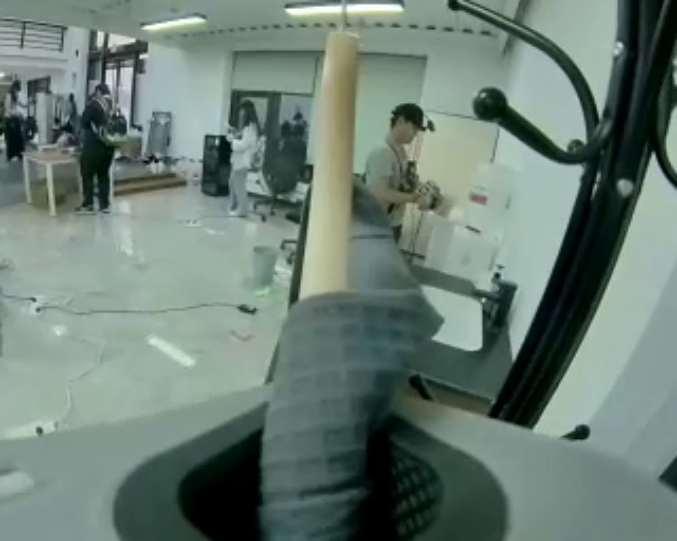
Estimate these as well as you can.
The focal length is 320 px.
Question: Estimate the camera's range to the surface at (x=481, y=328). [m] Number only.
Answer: 1.11

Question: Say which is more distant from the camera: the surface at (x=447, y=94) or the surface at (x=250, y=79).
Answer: surface at (x=250, y=79)

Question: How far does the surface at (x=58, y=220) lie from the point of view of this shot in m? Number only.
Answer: 2.96

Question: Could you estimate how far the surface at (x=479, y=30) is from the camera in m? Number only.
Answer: 3.03

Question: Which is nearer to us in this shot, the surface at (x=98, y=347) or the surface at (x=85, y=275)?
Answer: surface at (x=98, y=347)

